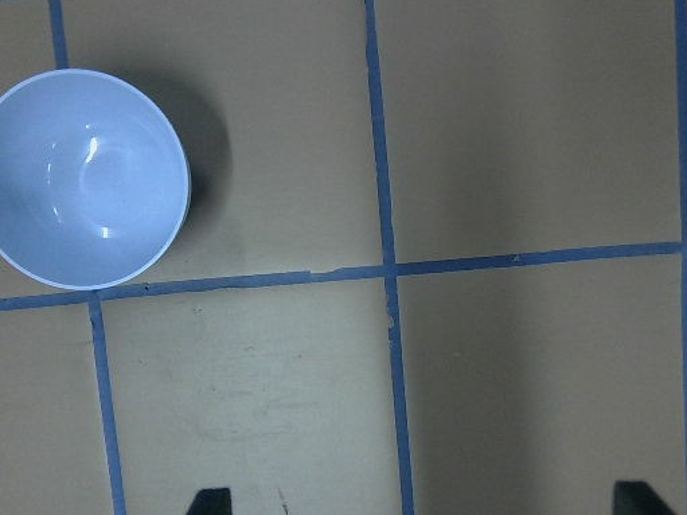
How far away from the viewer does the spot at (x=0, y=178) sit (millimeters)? 452 mm
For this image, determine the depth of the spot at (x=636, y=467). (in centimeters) 50.5 cm
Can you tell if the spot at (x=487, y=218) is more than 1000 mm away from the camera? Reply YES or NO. NO
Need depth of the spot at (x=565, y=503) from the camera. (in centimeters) 51.0 cm
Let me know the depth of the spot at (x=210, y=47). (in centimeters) 48.6 cm
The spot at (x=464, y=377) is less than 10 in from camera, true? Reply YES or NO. NO
